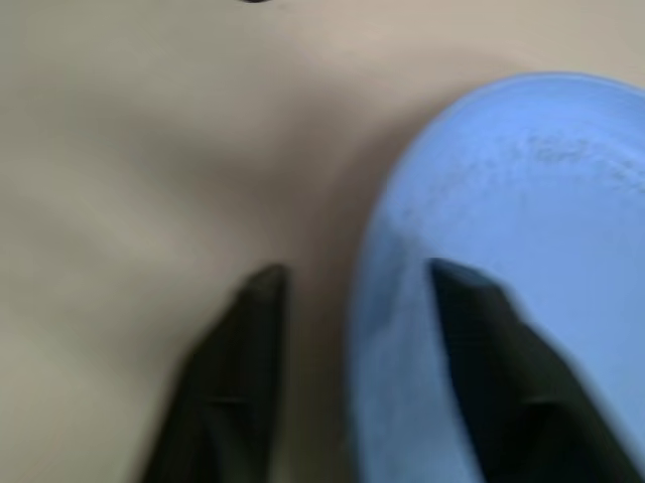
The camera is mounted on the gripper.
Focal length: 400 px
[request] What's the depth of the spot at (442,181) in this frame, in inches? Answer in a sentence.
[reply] The spot at (442,181) has a depth from the camera of 5.0 in.
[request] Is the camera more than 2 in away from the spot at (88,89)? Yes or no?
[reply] Yes.
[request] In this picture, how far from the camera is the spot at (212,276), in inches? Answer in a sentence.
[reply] The depth of the spot at (212,276) is 4.1 in.
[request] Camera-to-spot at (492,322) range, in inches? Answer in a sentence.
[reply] The z-distance from the camera to the spot at (492,322) is 2.9 in.
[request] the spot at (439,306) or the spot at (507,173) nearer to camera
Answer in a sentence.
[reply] Comparing the spot at (439,306) and the spot at (507,173), the smaller distance from the camera belongs to the spot at (439,306).
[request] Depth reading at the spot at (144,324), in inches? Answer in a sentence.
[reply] In camera coordinates, the spot at (144,324) has a depth of 3.7 in.
